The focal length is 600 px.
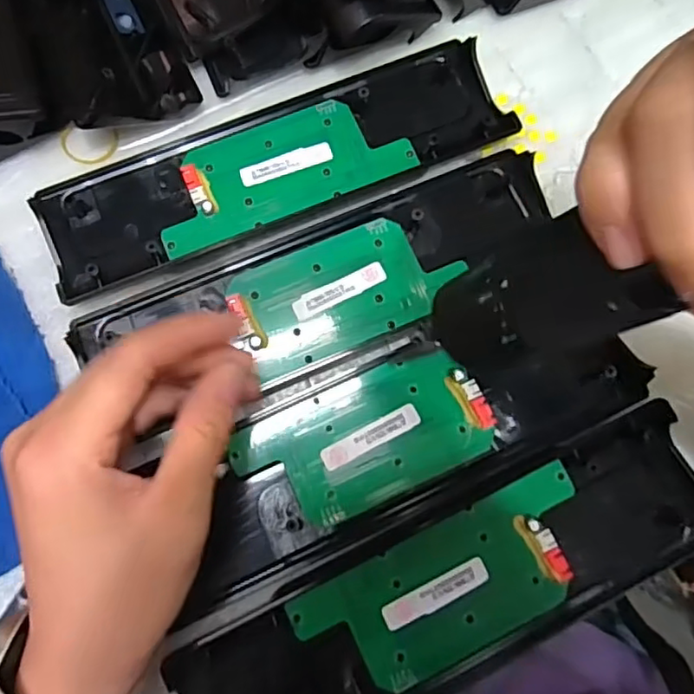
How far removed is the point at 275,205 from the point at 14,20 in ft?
0.548

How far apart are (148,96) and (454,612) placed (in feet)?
0.949

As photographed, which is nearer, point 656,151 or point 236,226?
point 656,151

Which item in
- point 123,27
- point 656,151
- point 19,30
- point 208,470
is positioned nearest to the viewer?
point 656,151

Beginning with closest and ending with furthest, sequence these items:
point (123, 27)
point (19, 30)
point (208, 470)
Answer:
point (208, 470) → point (19, 30) → point (123, 27)

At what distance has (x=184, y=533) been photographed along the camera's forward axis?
202 millimetres

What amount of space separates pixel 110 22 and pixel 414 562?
316 mm

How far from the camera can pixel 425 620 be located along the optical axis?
0.935 ft

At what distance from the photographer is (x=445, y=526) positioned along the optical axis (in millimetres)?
289

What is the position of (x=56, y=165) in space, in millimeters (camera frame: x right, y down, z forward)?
(-155, -96, 296)

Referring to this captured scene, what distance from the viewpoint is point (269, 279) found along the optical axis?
0.973 feet

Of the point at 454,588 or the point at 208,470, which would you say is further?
the point at 454,588

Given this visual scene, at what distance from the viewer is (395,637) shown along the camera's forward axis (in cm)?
28.2

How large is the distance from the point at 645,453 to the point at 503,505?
7.3 cm

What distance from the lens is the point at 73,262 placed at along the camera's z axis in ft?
0.945

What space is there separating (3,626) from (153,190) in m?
0.201

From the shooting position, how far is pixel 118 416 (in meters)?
0.189

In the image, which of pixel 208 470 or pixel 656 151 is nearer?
pixel 656 151

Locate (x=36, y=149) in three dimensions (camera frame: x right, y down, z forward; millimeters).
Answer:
(-168, -106, 297)

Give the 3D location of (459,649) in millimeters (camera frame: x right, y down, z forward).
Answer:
(45, 126, 286)

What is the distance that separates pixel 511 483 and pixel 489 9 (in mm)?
259

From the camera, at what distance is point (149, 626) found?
19.7cm

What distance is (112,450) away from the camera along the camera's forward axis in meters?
0.189
